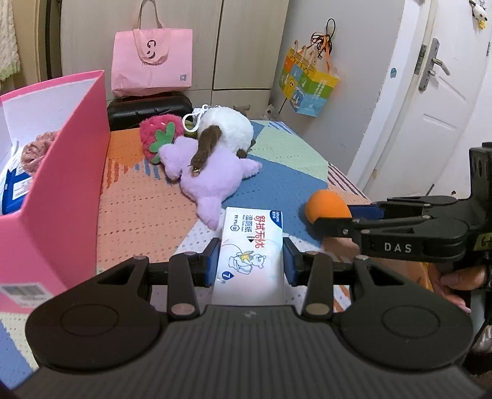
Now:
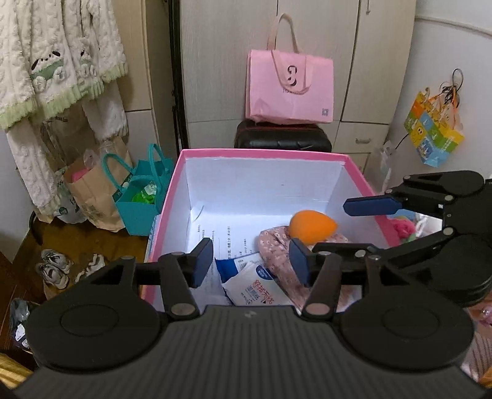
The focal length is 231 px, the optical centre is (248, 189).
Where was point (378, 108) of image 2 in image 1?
[253, 73]
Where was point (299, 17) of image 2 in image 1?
out of view
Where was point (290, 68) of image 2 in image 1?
[149, 43]
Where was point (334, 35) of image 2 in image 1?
[198, 8]
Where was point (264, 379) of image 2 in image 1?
on the gripper
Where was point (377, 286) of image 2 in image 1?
on the gripper
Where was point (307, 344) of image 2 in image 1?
on the gripper
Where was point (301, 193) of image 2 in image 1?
hidden
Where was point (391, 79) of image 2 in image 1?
[265, 43]
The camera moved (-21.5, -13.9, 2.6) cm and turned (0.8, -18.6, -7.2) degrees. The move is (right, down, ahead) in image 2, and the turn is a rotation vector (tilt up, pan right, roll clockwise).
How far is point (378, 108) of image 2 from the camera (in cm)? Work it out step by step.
Match in image 1: (253, 73)
Lens distortion: too large to triangulate
Depth ≈ 97.8 cm
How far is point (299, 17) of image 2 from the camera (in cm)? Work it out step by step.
Match in image 1: out of view, so can't triangulate
Depth ≈ 66.8 cm
